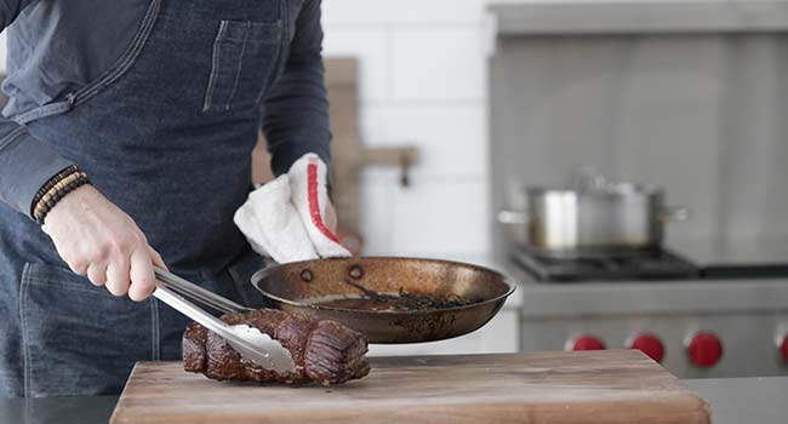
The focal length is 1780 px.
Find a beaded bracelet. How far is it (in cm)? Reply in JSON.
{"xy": [58, 194], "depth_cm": 186.3}
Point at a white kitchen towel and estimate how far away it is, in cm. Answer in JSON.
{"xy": [291, 216], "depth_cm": 217.8}
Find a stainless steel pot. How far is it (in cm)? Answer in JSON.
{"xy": [593, 217], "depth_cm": 318.0}
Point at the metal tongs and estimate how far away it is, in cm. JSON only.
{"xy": [230, 333], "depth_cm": 179.8}
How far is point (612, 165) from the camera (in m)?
3.51
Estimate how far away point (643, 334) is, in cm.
300.2
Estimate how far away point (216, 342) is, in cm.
181.3
